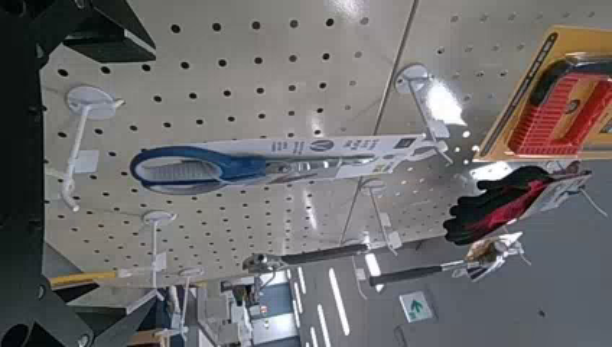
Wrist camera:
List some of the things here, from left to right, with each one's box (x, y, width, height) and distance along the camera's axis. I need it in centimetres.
white metal hook: [46, 87, 78, 126]; 25.1 cm
blue-handled scissors: [130, 146, 245, 49]; 21.3 cm
white metal hook: [179, 267, 25, 74]; 52.1 cm
white metal hook: [395, 64, 58, 101]; 30.3 cm
black and red glove: [443, 166, 111, 80]; 41.2 cm

